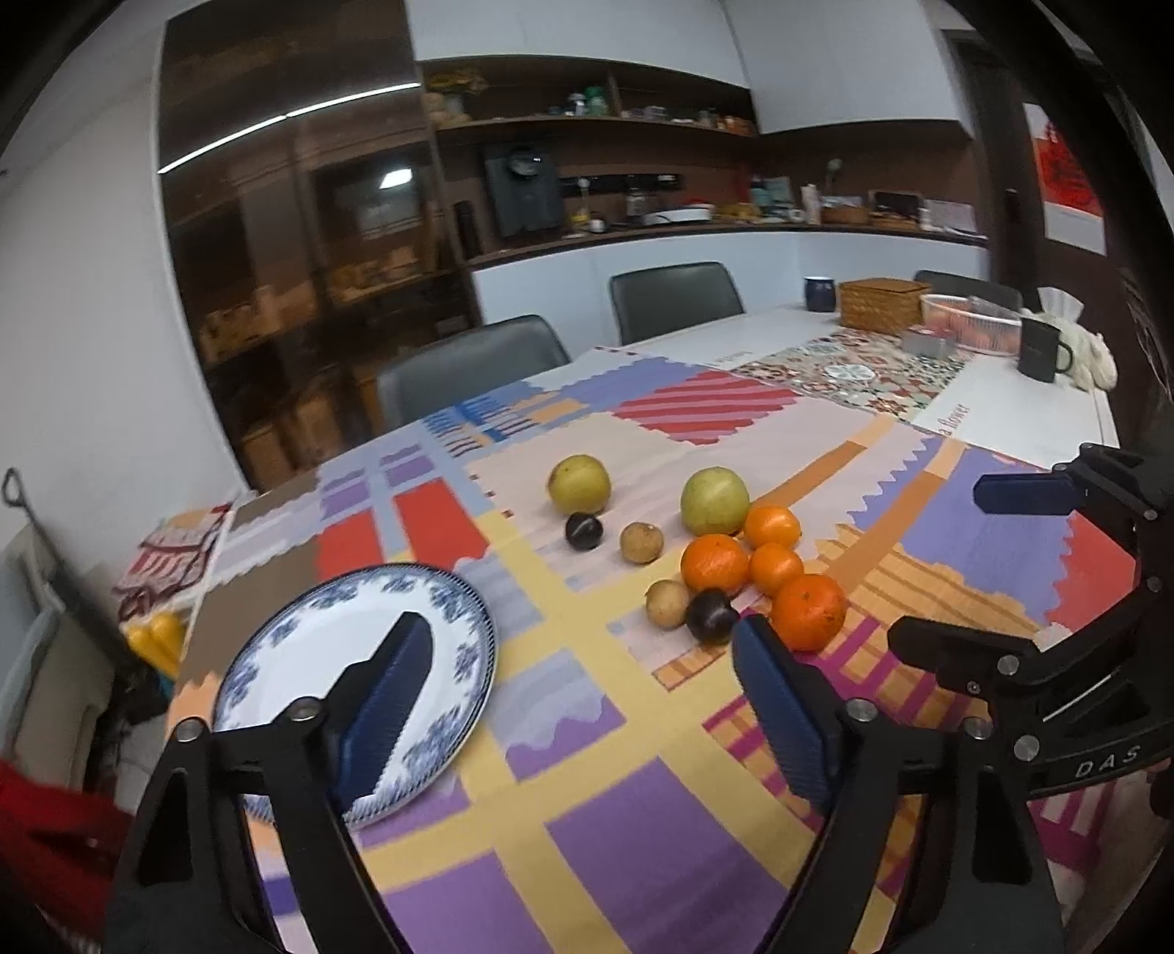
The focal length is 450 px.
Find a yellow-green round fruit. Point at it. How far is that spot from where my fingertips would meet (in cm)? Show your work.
Where the fingertips would meet: pixel (581, 616), depth ≈ 13.1 cm
Yellow-green round fruit: pixel (715, 498), depth ≈ 28.7 cm
Forward = object depth − fingertip depth = 28.7 − 13.1 = 15.6 cm
Right of the fingertips ≈ 8.8 cm
Down from the fingertips ≈ -3.5 cm
Total distance = √(forward² + right² + down²) = √(15.6² + 8.8² + (-3.5)²) = 18.2 cm
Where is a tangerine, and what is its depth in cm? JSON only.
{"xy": [715, 558], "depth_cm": 24.3}
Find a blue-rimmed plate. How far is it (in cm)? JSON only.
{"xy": [336, 624], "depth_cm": 29.2}
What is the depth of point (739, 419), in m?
0.464
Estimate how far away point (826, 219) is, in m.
1.560
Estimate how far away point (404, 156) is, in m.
0.991
